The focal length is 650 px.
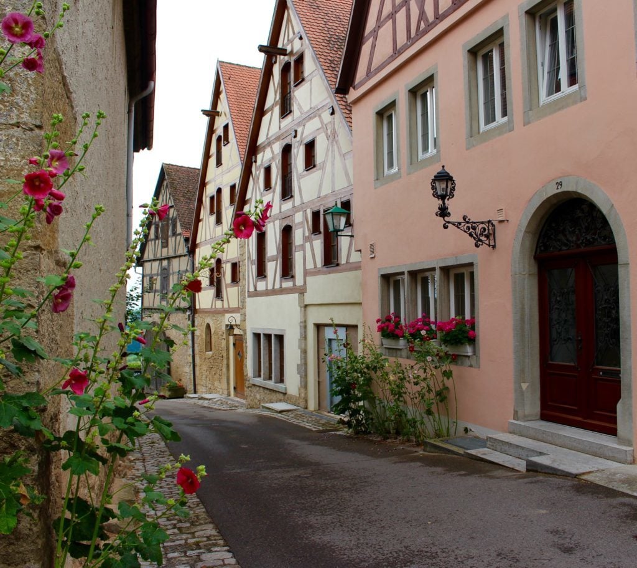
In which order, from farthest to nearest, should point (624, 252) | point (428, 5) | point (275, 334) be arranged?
point (275, 334), point (428, 5), point (624, 252)

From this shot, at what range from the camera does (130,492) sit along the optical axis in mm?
5516

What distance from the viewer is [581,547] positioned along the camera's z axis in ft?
13.6

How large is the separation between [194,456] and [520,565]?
18.4 ft

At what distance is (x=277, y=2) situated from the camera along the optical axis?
55.4 feet

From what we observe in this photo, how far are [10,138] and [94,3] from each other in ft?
7.87

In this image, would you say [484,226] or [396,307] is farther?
[396,307]

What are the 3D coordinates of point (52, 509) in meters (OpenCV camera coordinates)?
(-0.91, 0.77, 2.23)

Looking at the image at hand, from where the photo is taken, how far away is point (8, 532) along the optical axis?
5.58 ft

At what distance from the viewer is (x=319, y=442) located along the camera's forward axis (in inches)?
386

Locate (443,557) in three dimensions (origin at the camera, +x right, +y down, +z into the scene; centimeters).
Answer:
(80, 175, 415)

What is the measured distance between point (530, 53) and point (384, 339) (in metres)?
4.99

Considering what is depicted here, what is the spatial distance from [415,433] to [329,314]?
5394mm

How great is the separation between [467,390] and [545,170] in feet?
9.93

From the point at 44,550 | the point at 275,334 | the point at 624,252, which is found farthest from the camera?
the point at 275,334

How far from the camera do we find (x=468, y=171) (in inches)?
335

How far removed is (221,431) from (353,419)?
252 centimetres

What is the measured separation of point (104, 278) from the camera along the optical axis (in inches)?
208

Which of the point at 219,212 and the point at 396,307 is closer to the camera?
the point at 396,307

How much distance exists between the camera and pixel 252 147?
61.4 feet

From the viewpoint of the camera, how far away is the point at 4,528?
1677 mm

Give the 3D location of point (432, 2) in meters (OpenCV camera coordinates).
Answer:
(1.64, -4.07, 9.39)
